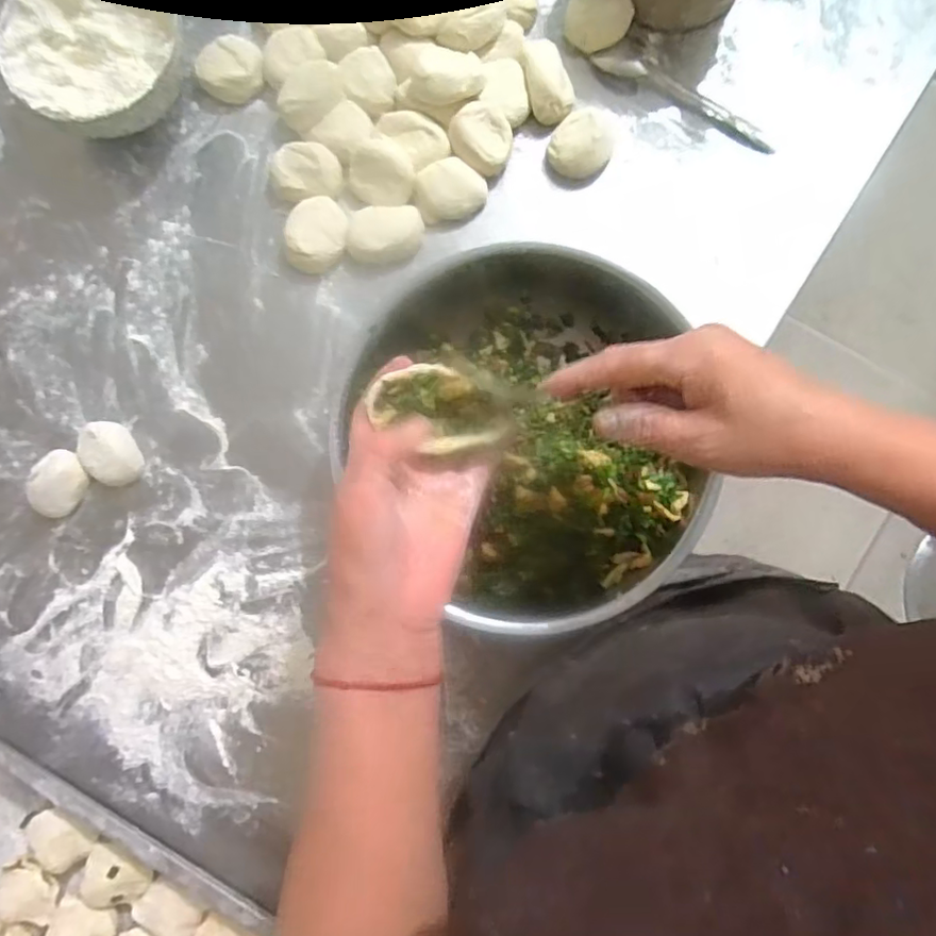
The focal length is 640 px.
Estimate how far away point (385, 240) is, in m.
0.492
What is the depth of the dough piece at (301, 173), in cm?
50.8
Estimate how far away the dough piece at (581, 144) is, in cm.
50.2
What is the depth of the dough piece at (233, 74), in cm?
52.7
